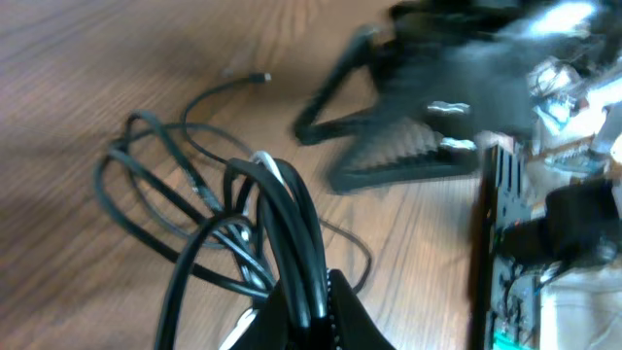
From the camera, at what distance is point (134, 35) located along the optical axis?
0.384 metres

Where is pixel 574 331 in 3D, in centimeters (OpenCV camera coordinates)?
(133.6, 79.4, 159.5)

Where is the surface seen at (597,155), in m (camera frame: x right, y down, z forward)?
(1.563, -0.112, 1.717)

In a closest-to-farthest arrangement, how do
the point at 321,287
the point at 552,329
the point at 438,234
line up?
the point at 321,287 < the point at 438,234 < the point at 552,329

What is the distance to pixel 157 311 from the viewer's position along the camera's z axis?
272 millimetres

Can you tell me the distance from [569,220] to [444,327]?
18.4 centimetres

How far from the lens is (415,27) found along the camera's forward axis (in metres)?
0.152

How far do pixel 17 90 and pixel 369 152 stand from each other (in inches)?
14.14

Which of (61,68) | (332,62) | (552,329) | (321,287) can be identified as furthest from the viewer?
(552,329)

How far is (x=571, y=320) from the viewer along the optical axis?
1621 millimetres

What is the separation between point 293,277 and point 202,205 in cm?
27.6

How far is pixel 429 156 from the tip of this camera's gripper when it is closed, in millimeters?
91

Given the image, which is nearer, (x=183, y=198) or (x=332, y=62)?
(x=183, y=198)

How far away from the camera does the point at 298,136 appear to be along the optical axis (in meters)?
0.201

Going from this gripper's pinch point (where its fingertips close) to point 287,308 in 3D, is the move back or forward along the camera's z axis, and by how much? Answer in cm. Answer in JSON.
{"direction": "back", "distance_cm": 2.6}

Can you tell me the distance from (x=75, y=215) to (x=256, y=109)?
0.737 feet

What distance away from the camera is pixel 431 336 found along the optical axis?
0.365m

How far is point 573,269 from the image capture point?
1.155 ft

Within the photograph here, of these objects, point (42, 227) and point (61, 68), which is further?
point (61, 68)

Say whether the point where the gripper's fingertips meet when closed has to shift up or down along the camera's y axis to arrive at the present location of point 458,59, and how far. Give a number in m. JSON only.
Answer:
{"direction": "up", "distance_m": 0.078}

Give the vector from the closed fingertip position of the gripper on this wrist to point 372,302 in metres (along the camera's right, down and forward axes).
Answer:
(0.068, 0.110, 0.259)

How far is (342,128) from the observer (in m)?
0.199

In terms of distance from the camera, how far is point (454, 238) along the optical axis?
44.5cm

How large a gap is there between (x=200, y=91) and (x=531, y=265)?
18.54 inches

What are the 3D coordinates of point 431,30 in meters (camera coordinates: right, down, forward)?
(0.054, -0.066, 0.144)

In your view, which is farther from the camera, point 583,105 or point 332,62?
point 583,105

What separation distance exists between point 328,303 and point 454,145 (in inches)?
4.11
